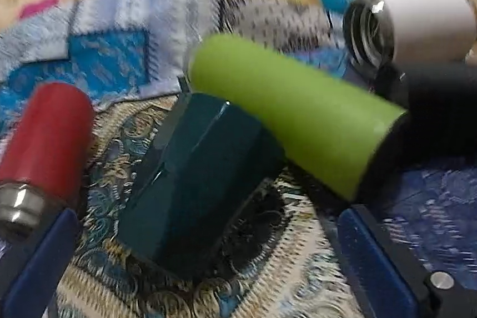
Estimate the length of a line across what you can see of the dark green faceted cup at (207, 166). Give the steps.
Real span: about 8.8 cm
Endpoints: (144, 261), (244, 111)
Apparent span = sqrt((244 - 144)^2 + (261 - 111)^2) = 180 px
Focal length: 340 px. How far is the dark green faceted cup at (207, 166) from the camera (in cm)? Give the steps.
Depth = focal length * real span / apparent span = 340 * 8.8 / 180 = 16.6 cm
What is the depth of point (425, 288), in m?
0.06
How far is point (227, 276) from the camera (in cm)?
17.5
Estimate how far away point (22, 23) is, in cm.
50.3
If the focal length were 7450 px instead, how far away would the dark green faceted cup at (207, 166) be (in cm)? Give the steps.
Depth = focal length * real span / apparent span = 7450 * 8.8 / 180 = 364.2 cm
